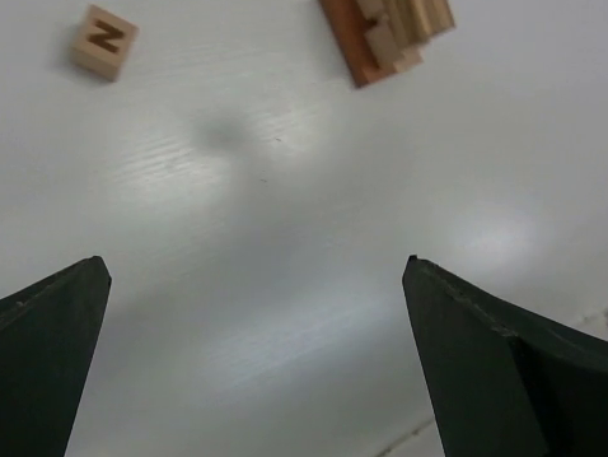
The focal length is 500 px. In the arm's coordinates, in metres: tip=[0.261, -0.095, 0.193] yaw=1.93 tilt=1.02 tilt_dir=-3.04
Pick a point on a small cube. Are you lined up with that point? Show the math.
Small cube: at (106, 36)
Going straight down, the gripper lands at: (151, 261)
Offset right in the picture ≈ -0.035 m
Offset up in the picture ≈ 0.133 m
Picture right, in the arm's axes = (cos(yaw), sin(yaw)) = (cos(1.93), sin(1.93)) = (-0.352, 0.936)
Picture up, in the arm's axes = (-sin(yaw), cos(yaw)) = (-0.936, -0.352)
Move = offset right * picture right + offset up * picture up = -0.035 * (-0.352, 0.936) + 0.133 * (-0.936, -0.352) = (-0.112, -0.080) m
Goal = tip + move = (0.261, -0.095) + (-0.112, -0.080) = (0.149, -0.175) m
Distance to move = sqrt((-0.112)^2 + (-0.080)^2) = 0.138 m
Lined up (within 0.02 m)? 0.138 >= 0.02, so no
